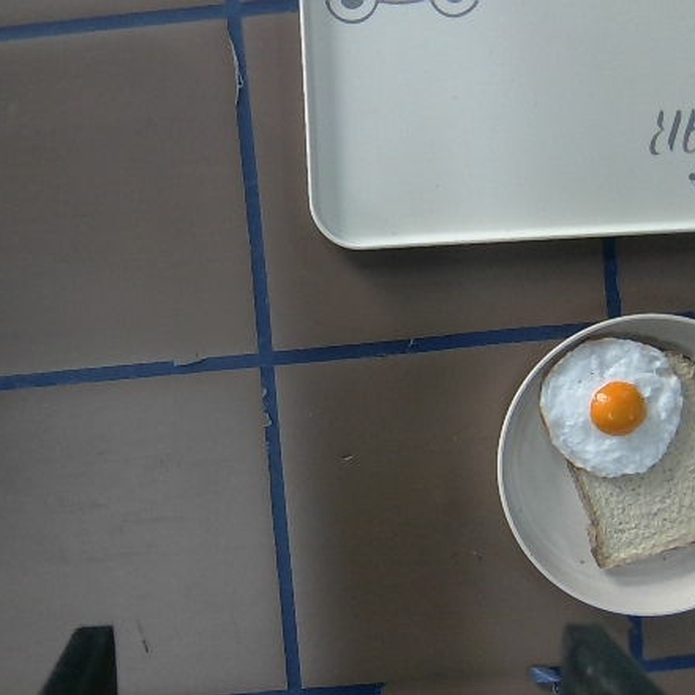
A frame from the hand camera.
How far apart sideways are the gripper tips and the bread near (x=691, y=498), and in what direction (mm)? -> right: 259
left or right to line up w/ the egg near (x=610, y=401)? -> right
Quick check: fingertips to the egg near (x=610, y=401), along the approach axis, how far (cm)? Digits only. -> 31.1
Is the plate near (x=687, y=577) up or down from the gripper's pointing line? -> down
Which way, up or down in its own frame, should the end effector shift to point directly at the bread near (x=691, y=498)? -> down
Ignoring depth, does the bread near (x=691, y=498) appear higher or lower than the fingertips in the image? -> Higher.
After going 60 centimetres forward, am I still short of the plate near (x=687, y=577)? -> No.
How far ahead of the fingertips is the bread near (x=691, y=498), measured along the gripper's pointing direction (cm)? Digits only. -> 32.1
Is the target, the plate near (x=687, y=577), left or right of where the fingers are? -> right
